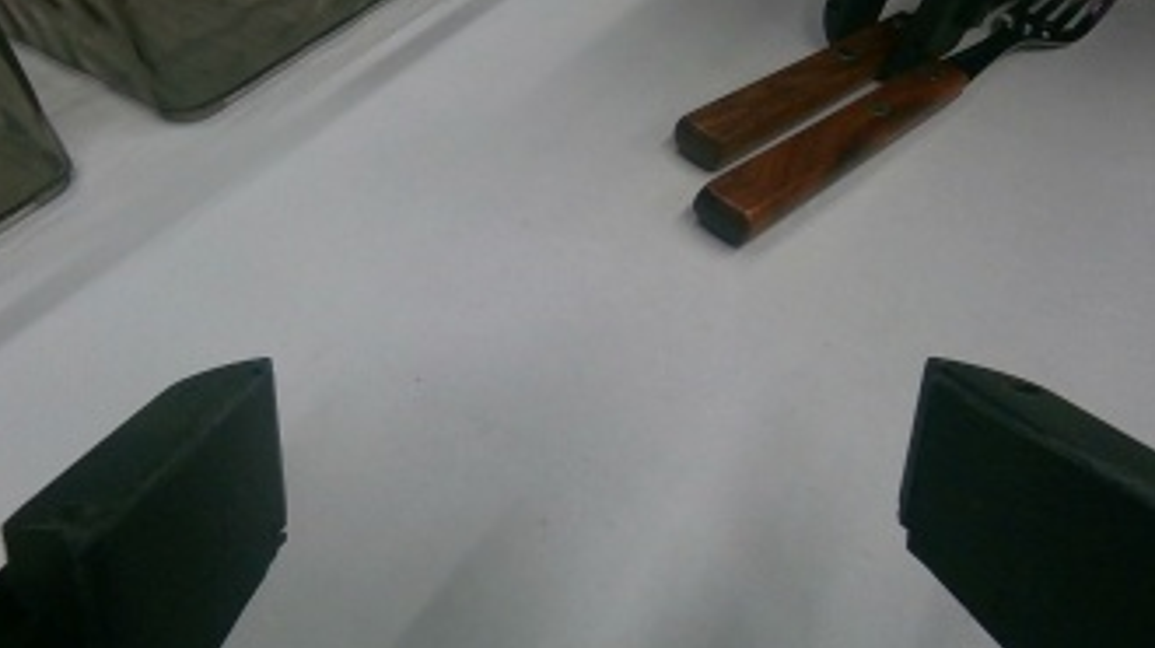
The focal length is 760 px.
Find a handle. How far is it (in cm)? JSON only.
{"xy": [785, 176], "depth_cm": 18.2}
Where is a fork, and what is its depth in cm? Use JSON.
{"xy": [1058, 12], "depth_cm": 22.8}
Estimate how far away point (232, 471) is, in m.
0.08
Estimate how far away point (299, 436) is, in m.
0.14
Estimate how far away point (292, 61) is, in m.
0.22
